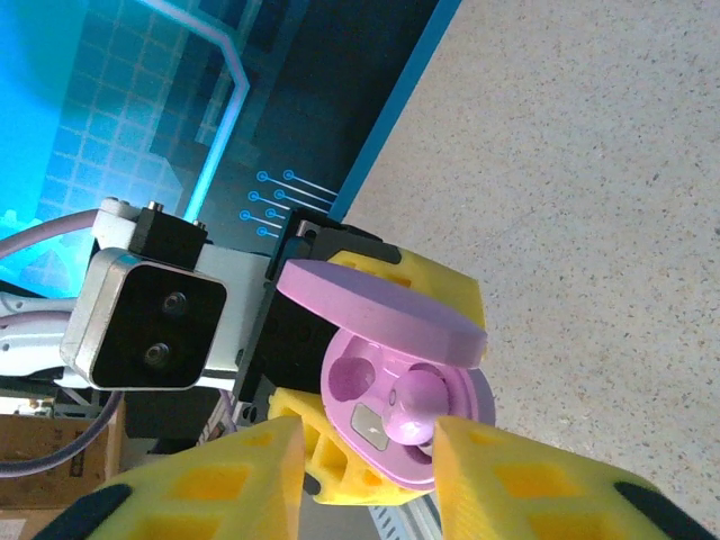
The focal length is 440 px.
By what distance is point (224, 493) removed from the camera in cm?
7.1

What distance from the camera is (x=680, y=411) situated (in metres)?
0.29

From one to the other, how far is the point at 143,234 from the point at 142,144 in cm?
56.1

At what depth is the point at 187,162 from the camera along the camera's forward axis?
0.66 meters

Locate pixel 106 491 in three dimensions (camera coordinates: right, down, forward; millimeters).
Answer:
(-36, 31, 62)

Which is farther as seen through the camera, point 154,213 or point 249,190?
point 249,190

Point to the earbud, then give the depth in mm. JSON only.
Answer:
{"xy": [411, 405], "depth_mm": 110}

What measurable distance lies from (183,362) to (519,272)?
1.129ft

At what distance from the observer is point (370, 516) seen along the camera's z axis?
510 millimetres

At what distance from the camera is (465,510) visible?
0.07 meters

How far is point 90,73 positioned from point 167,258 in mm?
555

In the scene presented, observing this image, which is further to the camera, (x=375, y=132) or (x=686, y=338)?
(x=375, y=132)

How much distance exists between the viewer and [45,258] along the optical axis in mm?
658

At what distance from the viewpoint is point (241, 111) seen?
652mm

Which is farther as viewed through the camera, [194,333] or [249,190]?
[249,190]

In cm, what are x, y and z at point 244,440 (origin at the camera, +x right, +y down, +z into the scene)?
(-2.1, 2.9, 7.8)

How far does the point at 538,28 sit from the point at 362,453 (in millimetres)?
513

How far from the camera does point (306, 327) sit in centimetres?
18.2
